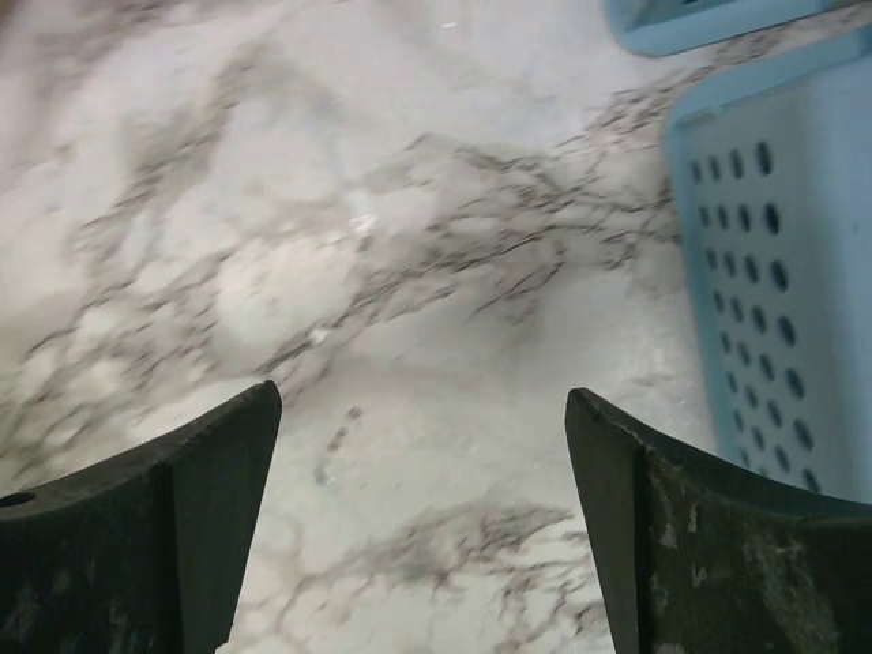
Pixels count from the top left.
Distance from the claw tips to the blue perforated basket seen at [767, 139] is estimated at 11.0 cm.
